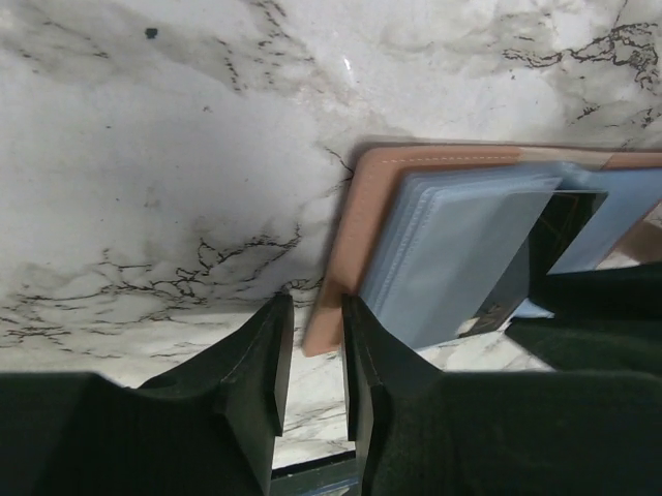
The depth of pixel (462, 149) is 123 mm.
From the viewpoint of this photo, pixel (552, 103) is 125 mm away.
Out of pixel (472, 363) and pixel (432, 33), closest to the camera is pixel (432, 33).
